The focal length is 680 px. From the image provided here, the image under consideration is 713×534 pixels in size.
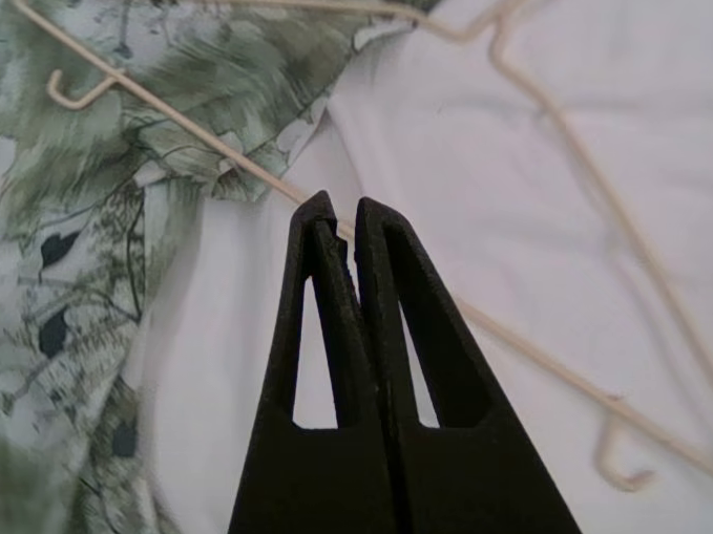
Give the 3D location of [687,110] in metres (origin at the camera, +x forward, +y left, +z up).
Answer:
(0.317, -0.149, 0.071)

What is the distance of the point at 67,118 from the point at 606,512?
30.3 cm

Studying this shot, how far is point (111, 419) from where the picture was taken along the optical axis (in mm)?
296

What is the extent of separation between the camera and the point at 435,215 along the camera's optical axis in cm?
31.1

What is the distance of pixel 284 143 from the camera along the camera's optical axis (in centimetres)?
31.7

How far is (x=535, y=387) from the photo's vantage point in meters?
0.30

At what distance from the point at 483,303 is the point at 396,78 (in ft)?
0.37

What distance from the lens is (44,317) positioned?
0.29 metres

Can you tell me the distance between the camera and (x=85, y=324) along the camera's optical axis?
298 mm

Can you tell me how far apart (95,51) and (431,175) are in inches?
6.88

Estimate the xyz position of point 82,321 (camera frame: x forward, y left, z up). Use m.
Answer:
(0.299, 0.125, -0.025)

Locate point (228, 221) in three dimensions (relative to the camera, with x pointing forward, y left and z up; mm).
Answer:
(322, 63, 22)

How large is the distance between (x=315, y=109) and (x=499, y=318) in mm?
126

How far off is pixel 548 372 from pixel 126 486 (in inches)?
7.61

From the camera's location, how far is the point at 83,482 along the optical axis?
297 millimetres

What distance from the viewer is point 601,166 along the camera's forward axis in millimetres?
313

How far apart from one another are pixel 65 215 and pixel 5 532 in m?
0.16

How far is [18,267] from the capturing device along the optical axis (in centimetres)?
30.4
